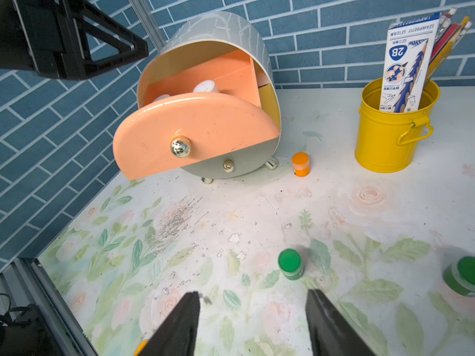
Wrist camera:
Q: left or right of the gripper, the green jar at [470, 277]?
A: right
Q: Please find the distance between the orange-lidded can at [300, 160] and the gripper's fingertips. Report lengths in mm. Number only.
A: 323
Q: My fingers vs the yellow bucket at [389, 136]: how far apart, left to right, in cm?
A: right by 21.2
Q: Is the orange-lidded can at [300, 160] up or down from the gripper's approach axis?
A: down
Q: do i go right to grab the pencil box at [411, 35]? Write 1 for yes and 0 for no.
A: 1
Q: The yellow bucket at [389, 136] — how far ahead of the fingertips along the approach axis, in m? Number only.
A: 0.238
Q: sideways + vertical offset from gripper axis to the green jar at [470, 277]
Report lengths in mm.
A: right by 241 / down by 92
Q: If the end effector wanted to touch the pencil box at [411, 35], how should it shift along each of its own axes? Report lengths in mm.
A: right by 197 / up by 132 / forward by 232
